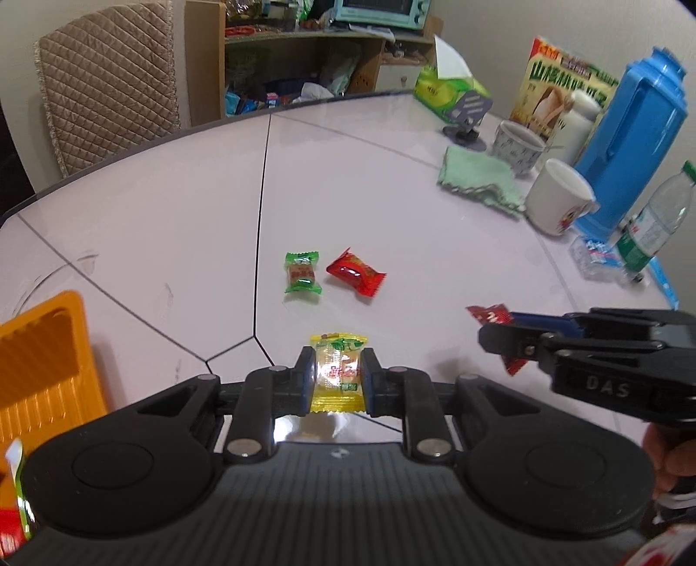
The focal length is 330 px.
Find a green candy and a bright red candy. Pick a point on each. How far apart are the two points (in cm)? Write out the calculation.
Green candy: pixel (302, 272), depth ≈ 27.6 cm
Bright red candy: pixel (356, 273), depth ≈ 28.0 cm
Gap in the image plane ≈ 4.5 cm
Depth gap = 28.0 - 27.6 = 0.4 cm
Straight-line distance = √(gap in the image plane² + depth gap²) = √(4.5² + 0.4²) = 4.5 cm
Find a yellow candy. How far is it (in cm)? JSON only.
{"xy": [337, 370], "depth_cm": 14.5}
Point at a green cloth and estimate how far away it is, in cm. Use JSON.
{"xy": [479, 180], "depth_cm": 40.0}
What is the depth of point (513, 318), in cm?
19.2
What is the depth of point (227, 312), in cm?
25.8
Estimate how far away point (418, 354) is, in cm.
26.2
